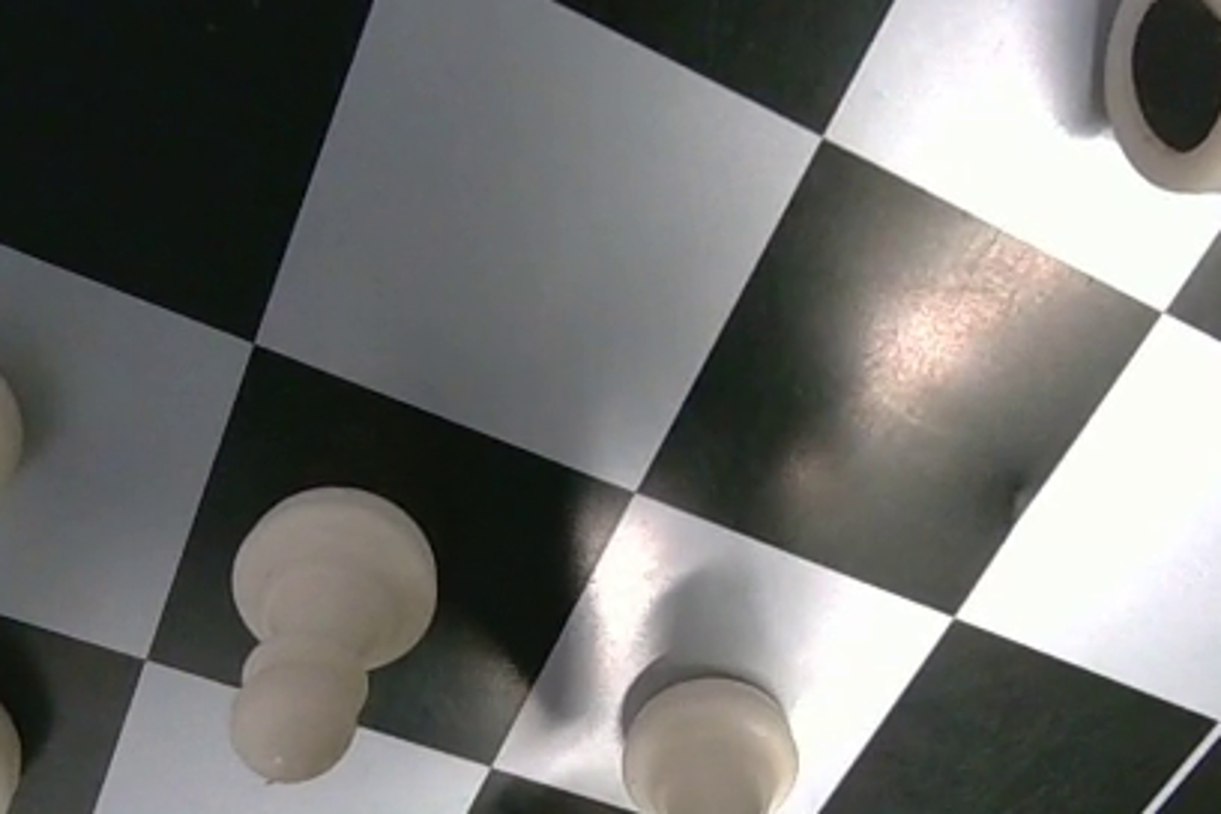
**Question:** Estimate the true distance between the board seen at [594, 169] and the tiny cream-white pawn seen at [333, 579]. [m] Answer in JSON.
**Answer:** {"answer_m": 0.036}

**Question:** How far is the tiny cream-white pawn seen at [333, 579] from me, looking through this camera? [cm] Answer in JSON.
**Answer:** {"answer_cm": 8.9}

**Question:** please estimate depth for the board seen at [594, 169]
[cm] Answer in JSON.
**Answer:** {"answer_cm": 8.3}

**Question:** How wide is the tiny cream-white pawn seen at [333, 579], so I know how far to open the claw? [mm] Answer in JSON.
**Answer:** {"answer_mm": 13}

